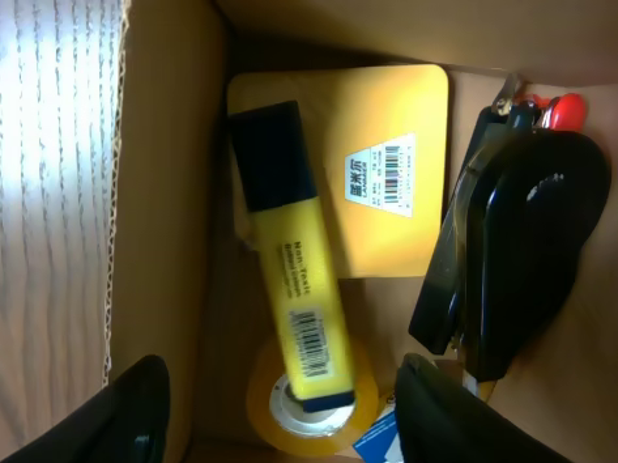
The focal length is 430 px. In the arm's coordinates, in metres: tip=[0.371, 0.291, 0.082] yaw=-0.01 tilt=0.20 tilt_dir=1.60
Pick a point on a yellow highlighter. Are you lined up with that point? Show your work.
Yellow highlighter: pixel (289, 262)
Going straight down, the gripper lands at: (280, 285)
Gap right in the image: about 0.003 m
Gap up in the image: about 0.009 m
Image right, in the arm's axes = (cos(yaw), sin(yaw)) = (cos(-0.01), sin(-0.01)) = (1.000, -0.010)
Image up, in the arm's axes = (-sin(yaw), cos(yaw)) = (0.010, 1.000)
Move = gap right * image right + gap up * image up = 0.003 * (1.000, -0.010) + 0.009 * (0.010, 1.000) = (0.003, 0.009) m
Target = tip + move = (0.371, 0.291) + (0.003, 0.009) = (0.374, 0.300) m
Distance to move = sqrt(0.003^2 + 0.009^2) = 0.009 m
Lined up (within 0.02 m)? 0.009 < 0.02, so yes
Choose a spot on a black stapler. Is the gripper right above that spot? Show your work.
Black stapler: pixel (518, 249)
Going straight down, the gripper lands at: (280, 285)
Gap right in the image: about 0.074 m
Gap up in the image: about 0.022 m
Image right, in the arm's axes = (cos(yaw), sin(yaw)) = (cos(-0.01), sin(-0.01)) = (1.000, -0.010)
Image up, in the arm's axes = (-sin(yaw), cos(yaw)) = (0.010, 1.000)
Move = gap right * image right + gap up * image up = 0.074 * (1.000, -0.010) + 0.022 * (0.010, 1.000) = (0.074, 0.021) m
Target = tip + move = (0.371, 0.291) + (0.074, 0.021) = (0.445, 0.312) m
Distance to move = sqrt(0.074^2 + 0.021^2) = 0.077 m
Lined up (within 0.02 m)? 0.077 >= 0.02, so no
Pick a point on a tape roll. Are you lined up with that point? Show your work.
Tape roll: pixel (268, 425)
Going straight down, the gripper lands at: (280, 285)
Gap right in the image: about -0.004 m
Gap up in the image: about -0.066 m
Image right, in the arm's axes = (cos(yaw), sin(yaw)) = (cos(-0.01), sin(-0.01)) = (1.000, -0.010)
Image up, in the arm's axes = (-sin(yaw), cos(yaw)) = (0.010, 1.000)
Move = gap right * image right + gap up * image up = -0.004 * (1.000, -0.010) + (-0.066) * (0.010, 1.000) = (-0.005, -0.066) m
Target = tip + move = (0.371, 0.291) + (-0.005, -0.066) = (0.366, 0.225) m
Distance to move = sqrt((-0.005)^2 + (-0.066)^2) = 0.066 m
Lined up (within 0.02 m)? 0.066 >= 0.02, so no
